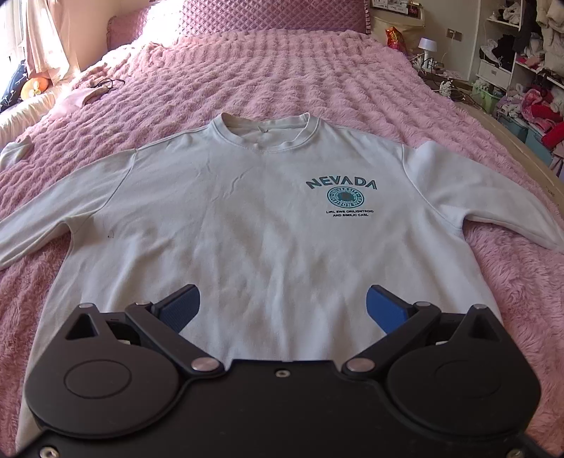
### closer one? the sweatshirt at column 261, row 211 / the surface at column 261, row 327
The surface at column 261, row 327.

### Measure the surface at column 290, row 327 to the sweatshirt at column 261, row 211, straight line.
14.3 centimetres.

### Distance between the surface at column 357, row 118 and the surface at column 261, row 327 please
46.3 centimetres.

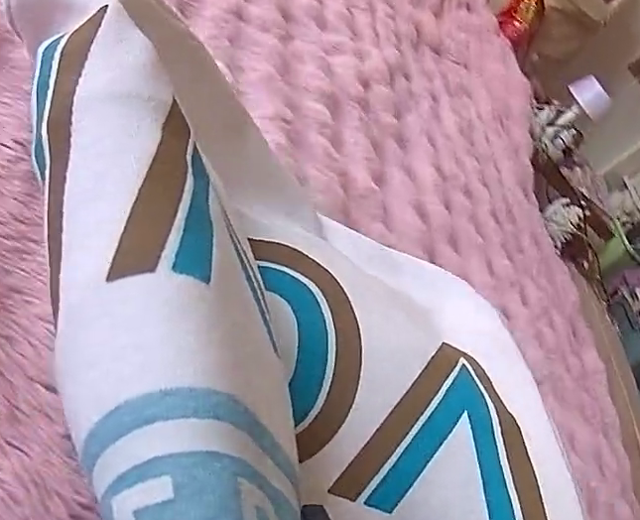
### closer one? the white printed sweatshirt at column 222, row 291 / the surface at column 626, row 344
The white printed sweatshirt at column 222, row 291.

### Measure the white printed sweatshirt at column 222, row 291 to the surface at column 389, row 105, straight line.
85.8 centimetres.

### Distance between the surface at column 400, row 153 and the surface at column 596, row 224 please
97.3 centimetres.

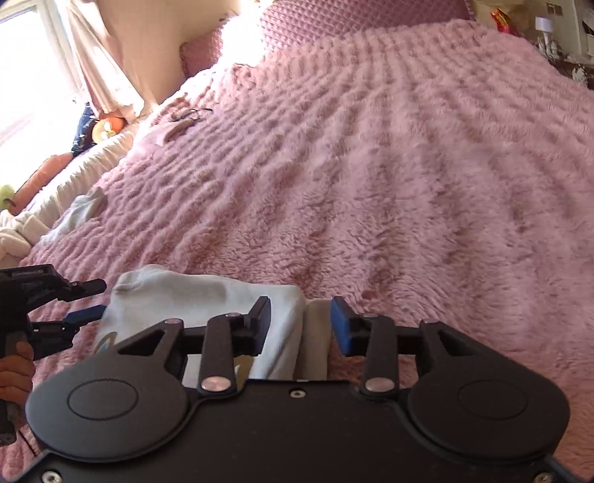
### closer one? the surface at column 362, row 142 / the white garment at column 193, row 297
The white garment at column 193, row 297.

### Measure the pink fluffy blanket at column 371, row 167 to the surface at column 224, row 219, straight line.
19.1 centimetres.

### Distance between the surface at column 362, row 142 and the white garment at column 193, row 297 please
30.5 centimetres.

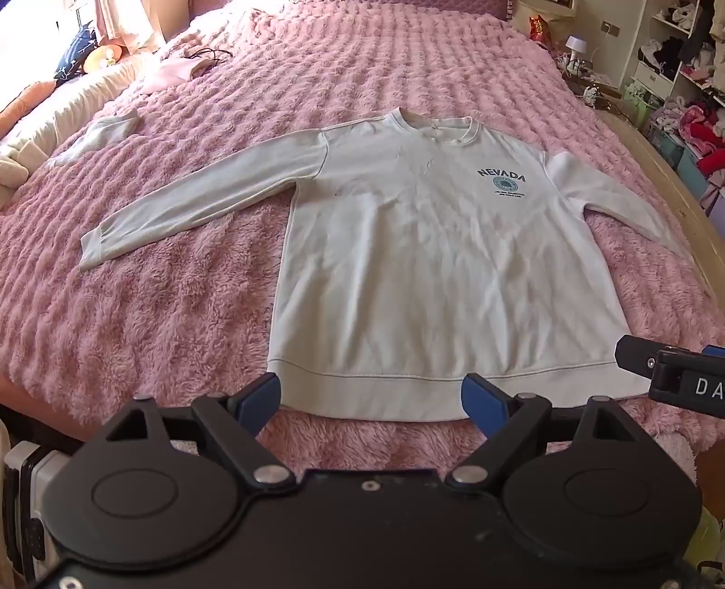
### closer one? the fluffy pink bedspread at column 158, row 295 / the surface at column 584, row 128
The fluffy pink bedspread at column 158, row 295.

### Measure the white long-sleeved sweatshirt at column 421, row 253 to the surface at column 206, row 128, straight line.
59.7 centimetres.

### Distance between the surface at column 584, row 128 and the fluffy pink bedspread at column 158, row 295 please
106.7 centimetres.

